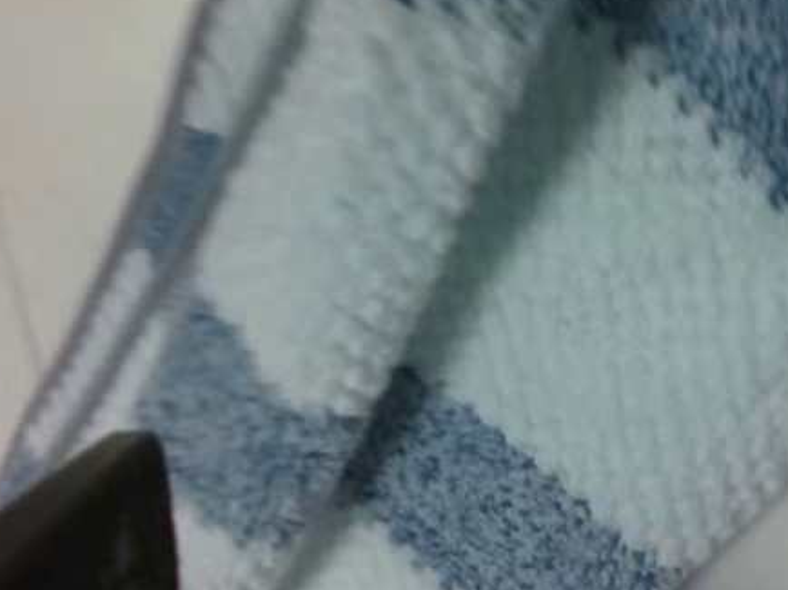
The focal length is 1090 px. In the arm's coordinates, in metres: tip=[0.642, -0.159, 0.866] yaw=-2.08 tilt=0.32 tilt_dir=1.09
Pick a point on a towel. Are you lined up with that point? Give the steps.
Towel: pixel (601, 137)
Spot straight below the gripper: (735, 196)
Offset right in the image ≈ -0.027 m
Offset up in the image ≈ 0.009 m
Image right, in the arm's axes = (cos(yaw), sin(yaw)) = (cos(-2.08), sin(-2.08)) = (-0.487, -0.873)
Image up, in the arm's axes = (-sin(yaw), cos(yaw)) = (0.873, -0.487)
Move = offset right · image right + offset up · image up = -0.027 · (-0.487, -0.873) + 0.009 · (0.873, -0.487) = (0.021, 0.019) m
New position = tip + move = (0.642, -0.159) + (0.021, 0.019) = (0.663, -0.140) m
Distance to move = √(0.021² + 0.019²) = 0.028 m
Lined up (within 0.02 m)? 0.028 ≥ 0.02, so no
